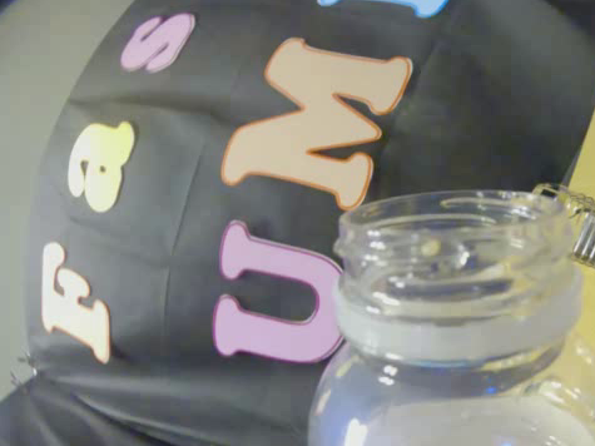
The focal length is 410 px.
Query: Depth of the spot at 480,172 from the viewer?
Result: 0.67 metres.
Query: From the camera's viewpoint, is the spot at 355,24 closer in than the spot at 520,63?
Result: No.
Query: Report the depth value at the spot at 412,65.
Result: 0.72 metres.
